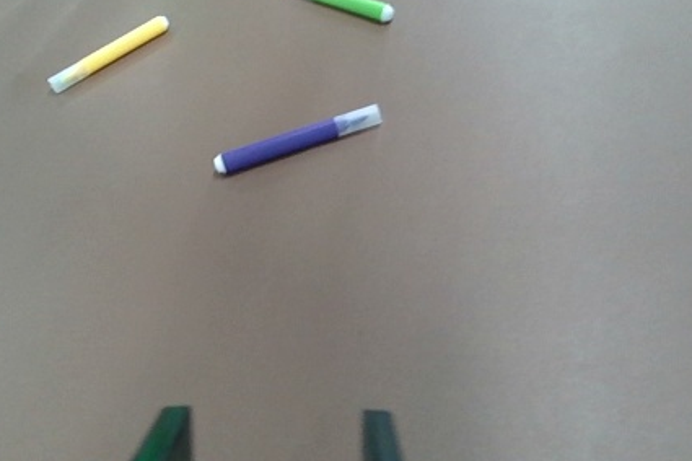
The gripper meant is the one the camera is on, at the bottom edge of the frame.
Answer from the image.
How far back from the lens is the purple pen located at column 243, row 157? 18.9 inches
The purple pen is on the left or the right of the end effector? Left
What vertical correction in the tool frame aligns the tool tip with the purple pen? Up 2.6 inches
